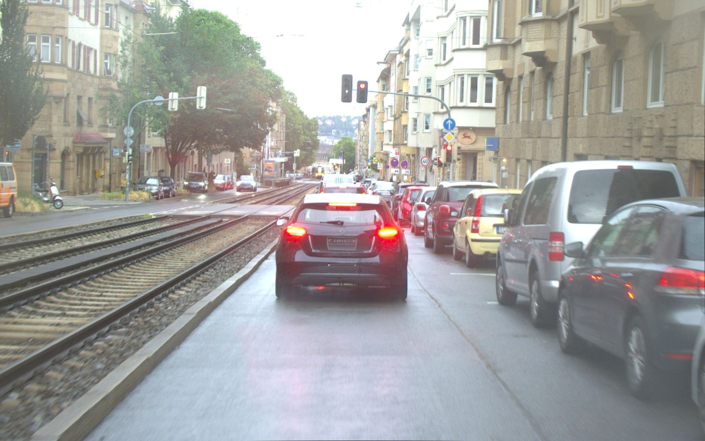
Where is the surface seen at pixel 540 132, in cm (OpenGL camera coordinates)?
(684, 298, -4524)

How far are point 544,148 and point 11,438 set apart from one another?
124 ft

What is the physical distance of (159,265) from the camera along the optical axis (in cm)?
2284

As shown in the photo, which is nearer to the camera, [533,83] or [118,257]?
[118,257]

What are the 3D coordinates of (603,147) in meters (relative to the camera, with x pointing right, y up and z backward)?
(6.81, 1.84, -33.78)

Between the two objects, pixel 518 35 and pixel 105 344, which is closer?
pixel 105 344

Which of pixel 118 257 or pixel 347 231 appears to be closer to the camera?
pixel 347 231

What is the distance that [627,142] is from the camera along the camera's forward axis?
101 feet

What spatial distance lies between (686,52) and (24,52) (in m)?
29.6

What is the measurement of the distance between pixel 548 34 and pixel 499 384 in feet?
103

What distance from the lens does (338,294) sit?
16.0 m

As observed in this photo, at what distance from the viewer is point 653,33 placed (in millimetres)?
28663

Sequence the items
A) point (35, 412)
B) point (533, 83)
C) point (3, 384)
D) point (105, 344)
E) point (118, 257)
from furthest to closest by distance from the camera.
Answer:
1. point (533, 83)
2. point (118, 257)
3. point (105, 344)
4. point (3, 384)
5. point (35, 412)

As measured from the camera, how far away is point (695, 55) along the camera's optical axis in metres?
24.9

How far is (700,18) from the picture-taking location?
81.1 ft

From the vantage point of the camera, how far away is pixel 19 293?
1679 centimetres

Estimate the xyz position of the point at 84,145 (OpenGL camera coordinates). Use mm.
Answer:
(-16038, 4230, -75958)

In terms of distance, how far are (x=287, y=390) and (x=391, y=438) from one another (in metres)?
1.82

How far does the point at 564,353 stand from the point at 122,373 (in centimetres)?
415

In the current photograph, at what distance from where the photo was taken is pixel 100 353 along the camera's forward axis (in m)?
11.7

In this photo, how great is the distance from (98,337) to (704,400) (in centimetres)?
671

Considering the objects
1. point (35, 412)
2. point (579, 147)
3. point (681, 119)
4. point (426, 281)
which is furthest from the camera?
point (579, 147)

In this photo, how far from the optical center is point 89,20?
76.9 m
